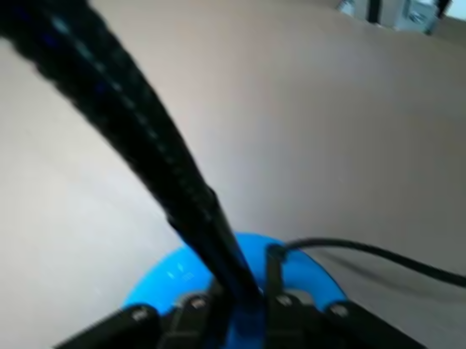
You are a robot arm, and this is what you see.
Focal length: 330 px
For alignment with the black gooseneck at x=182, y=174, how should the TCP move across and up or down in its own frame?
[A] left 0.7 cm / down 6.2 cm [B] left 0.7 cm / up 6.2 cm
[B]
